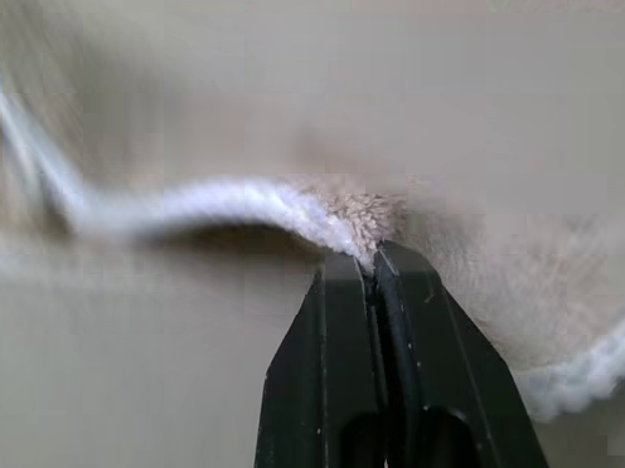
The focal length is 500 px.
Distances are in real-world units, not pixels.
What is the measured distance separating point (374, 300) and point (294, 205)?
3.6 centimetres

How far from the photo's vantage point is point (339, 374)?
0.063 metres

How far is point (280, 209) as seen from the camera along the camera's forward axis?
116 millimetres

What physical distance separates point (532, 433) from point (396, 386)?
18 millimetres

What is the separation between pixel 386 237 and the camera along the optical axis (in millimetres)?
95

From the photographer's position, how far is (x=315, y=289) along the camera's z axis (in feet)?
0.251

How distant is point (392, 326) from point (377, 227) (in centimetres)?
2.8

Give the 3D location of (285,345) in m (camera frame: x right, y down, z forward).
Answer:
(-0.004, 0.016, 0.069)

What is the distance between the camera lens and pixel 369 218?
0.098 meters

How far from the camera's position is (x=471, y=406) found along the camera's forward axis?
60 millimetres

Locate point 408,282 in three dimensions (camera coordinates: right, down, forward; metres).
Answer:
(0.015, 0.007, 0.075)

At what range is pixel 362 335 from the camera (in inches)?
2.67

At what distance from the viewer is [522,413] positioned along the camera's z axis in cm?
6.0

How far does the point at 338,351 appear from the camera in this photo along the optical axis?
0.215 ft

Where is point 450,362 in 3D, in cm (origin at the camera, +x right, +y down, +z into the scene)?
(1.8, 1.7, 6.4)
